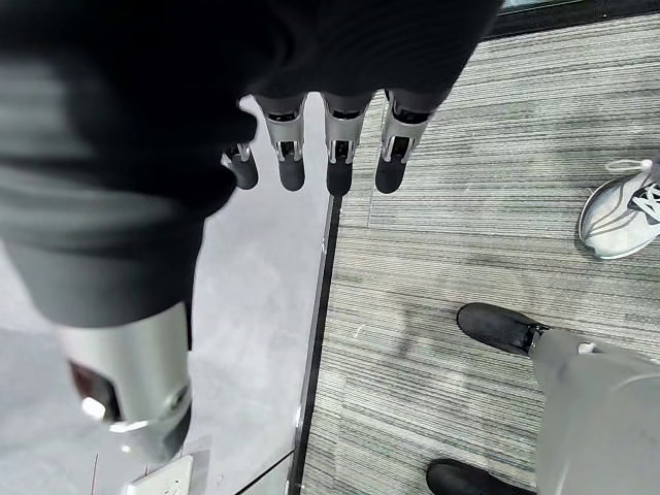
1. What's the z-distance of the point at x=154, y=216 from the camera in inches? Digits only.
2.4
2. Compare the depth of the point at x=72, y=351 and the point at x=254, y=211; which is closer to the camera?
point at x=72, y=351
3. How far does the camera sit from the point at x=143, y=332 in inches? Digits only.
2.7
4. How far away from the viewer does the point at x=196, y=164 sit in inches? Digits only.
2.6
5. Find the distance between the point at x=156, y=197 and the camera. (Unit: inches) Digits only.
2.4
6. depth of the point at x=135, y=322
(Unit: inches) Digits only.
2.7
